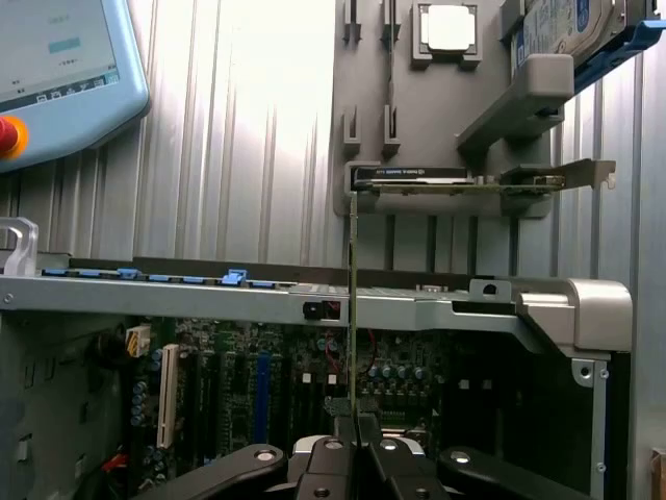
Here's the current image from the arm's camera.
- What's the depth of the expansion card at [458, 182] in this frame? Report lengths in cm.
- 31.1 cm.
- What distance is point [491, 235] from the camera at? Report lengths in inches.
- 15.3 in.
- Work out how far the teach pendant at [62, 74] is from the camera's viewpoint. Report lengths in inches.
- 13.9 in.
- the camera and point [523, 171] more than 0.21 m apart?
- Yes.
